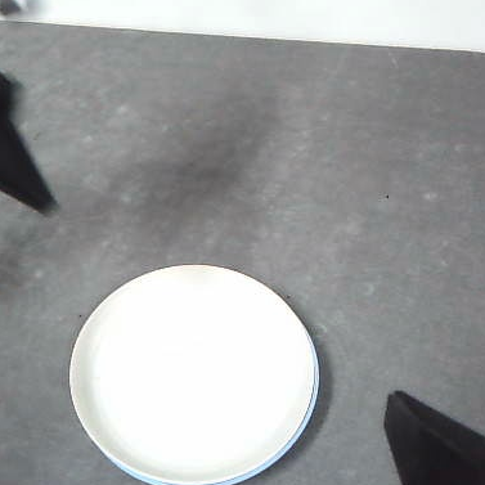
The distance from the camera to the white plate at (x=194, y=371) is 51 centimetres.
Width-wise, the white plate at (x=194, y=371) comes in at 20 centimetres.
